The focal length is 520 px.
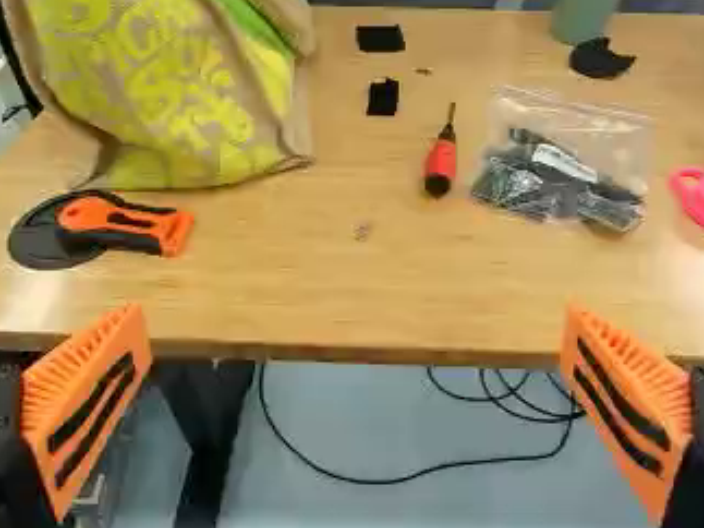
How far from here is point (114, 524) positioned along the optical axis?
35.18 inches

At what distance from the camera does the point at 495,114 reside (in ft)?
1.779

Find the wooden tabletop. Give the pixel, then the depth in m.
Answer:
(356, 280), 0.387 m

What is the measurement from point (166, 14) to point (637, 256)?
15.35 inches

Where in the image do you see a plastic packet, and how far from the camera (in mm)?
(563,164), 441 mm

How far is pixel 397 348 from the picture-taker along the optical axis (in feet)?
1.155

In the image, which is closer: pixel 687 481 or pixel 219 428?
pixel 687 481

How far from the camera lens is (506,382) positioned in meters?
1.065

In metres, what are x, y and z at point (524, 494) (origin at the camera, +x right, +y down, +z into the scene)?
(0.289, 0.385, 0.924)

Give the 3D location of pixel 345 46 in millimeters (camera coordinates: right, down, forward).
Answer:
(-10, -284, 661)

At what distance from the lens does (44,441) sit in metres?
0.126

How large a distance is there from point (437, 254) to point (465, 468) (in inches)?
26.49

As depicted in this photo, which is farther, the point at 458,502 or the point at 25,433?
the point at 458,502

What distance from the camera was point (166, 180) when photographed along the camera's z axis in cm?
44.2

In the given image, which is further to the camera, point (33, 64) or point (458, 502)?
point (458, 502)

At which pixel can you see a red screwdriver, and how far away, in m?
(443, 158), 0.449 m

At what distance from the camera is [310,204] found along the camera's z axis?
1.460ft

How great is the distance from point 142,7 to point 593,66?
52.0cm

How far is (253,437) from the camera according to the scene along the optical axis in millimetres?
992

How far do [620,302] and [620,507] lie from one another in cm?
70.5
